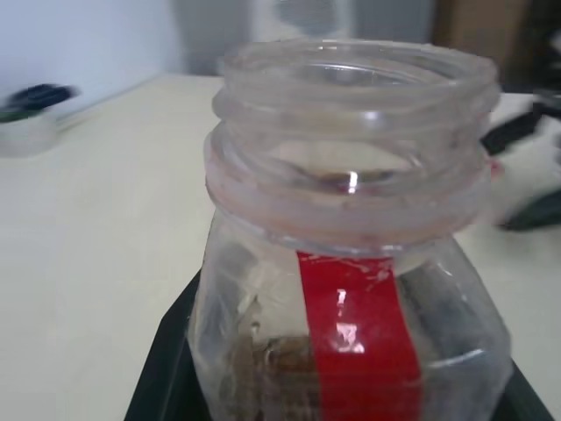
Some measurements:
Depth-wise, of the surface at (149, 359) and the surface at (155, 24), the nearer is the surface at (149, 359).
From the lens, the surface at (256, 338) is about 7.6cm away.
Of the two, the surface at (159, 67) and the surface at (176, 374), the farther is the surface at (159, 67).
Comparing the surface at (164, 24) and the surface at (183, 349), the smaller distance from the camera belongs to the surface at (183, 349).
